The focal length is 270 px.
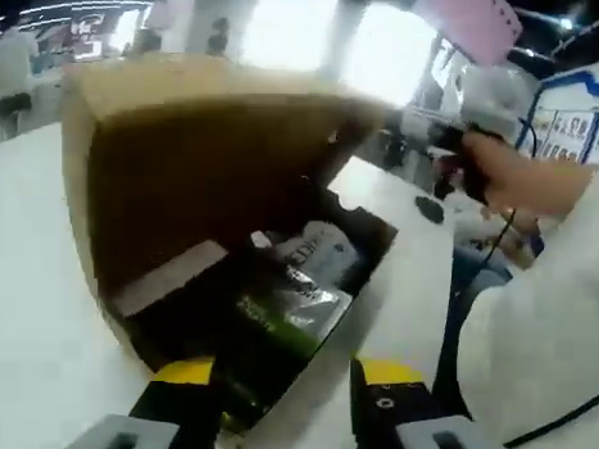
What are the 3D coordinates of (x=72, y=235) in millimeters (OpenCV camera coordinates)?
(-252, 7, 224)

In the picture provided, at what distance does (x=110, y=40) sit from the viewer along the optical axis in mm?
511

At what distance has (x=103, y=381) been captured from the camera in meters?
0.17

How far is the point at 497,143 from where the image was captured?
0.23m

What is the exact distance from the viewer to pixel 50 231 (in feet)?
0.64

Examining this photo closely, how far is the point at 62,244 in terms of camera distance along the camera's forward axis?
20.5 centimetres

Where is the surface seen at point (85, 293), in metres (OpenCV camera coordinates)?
(-0.221, 0.068, 0.209)

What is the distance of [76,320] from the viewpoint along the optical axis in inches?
7.14

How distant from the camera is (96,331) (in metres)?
0.20

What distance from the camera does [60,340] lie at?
0.499 feet

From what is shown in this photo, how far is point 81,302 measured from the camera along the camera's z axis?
19.9cm
